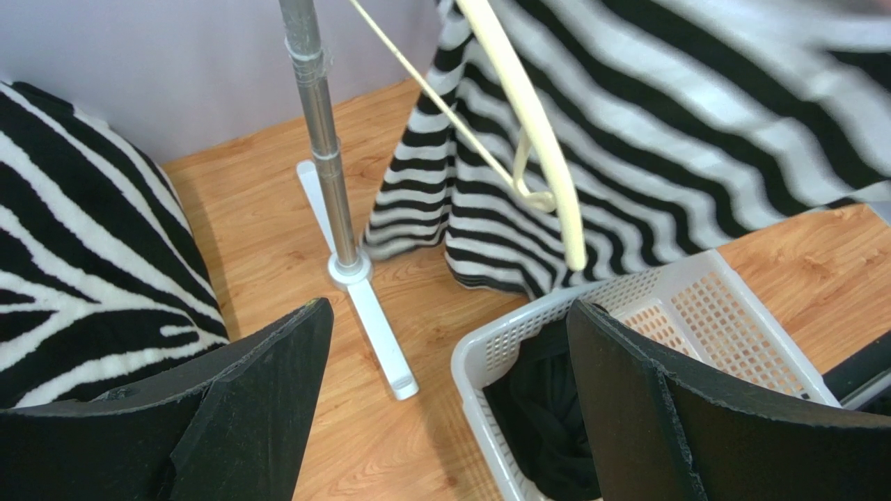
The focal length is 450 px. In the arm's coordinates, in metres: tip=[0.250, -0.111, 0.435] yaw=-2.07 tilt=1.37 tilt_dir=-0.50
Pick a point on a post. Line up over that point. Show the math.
Post: pixel (323, 147)
Going straight down, the gripper lands at: (443, 445)
Error right in the picture ~ -0.105 m
Error up in the picture ~ 0.203 m
Picture right, in the arm's axes = (cos(yaw), sin(yaw)) = (cos(-2.07), sin(-2.07)) = (-0.479, -0.878)
Picture up, in the arm's axes = (-sin(yaw), cos(yaw)) = (0.878, -0.479)
Move = error right * picture right + error up * picture up = -0.105 * (-0.479, -0.878) + 0.203 * (0.878, -0.479) = (0.229, -0.005) m
Goal = tip + move = (0.250, -0.111) + (0.229, -0.005) = (0.479, -0.116) m
Distance to move = sqrt(0.229**2 + (-0.005)**2) = 0.229 m
Lined up before the move (within 0.02 m)? 0.229 >= 0.02, so no
